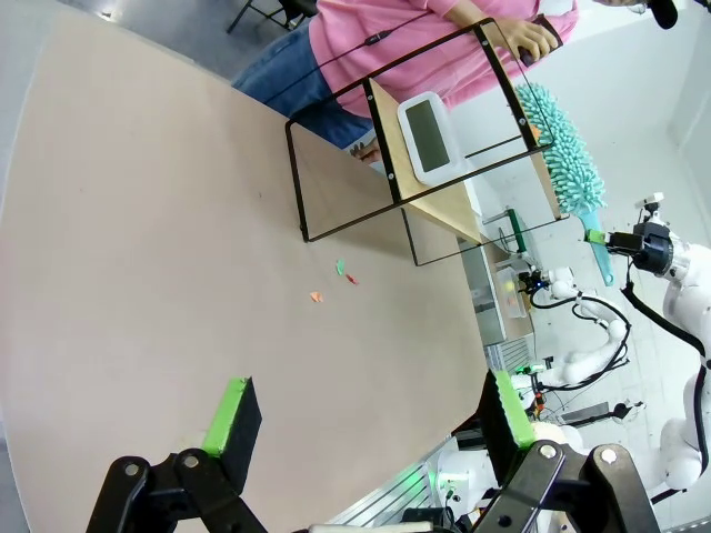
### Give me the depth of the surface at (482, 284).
231.7 centimeters.

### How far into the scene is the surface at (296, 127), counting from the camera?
62.0 centimeters.

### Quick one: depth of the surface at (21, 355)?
20.1 centimeters.

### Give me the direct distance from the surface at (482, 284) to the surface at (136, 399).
222.9 centimeters.

